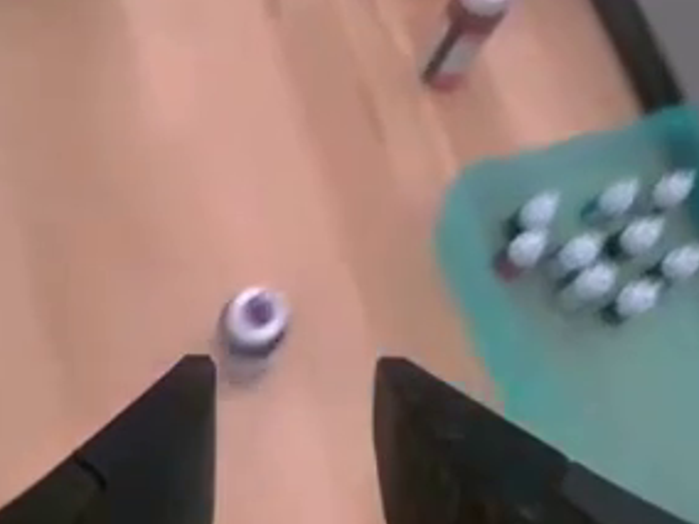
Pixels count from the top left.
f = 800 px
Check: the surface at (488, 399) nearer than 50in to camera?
yes
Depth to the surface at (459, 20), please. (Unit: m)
0.511m
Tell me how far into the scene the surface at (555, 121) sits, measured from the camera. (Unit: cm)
57.9cm
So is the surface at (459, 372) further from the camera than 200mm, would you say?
yes
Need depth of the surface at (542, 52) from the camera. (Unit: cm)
59.7cm
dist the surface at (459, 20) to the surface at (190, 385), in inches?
18.0in
